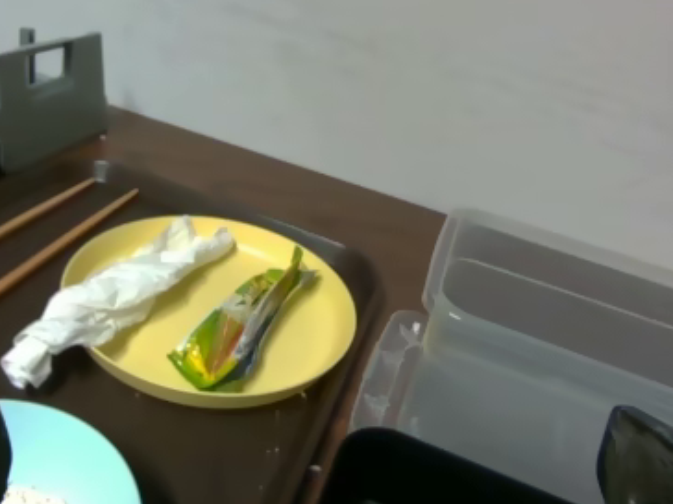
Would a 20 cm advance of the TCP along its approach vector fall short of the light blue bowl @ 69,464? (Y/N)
N
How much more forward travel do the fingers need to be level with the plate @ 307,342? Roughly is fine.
24 cm
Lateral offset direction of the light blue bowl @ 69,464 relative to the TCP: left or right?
left
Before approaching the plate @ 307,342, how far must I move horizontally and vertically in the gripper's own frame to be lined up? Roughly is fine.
1 cm right / 15 cm down
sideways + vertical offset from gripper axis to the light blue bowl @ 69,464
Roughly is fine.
9 cm left / 12 cm down
